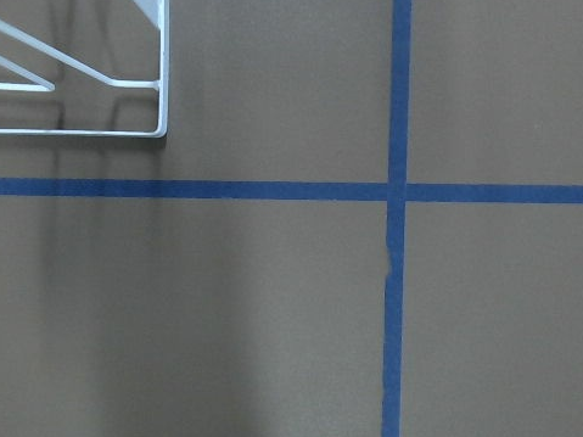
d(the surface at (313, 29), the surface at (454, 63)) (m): 0.077
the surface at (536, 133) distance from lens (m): 0.302
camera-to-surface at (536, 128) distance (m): 0.302
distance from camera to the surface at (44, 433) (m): 0.314
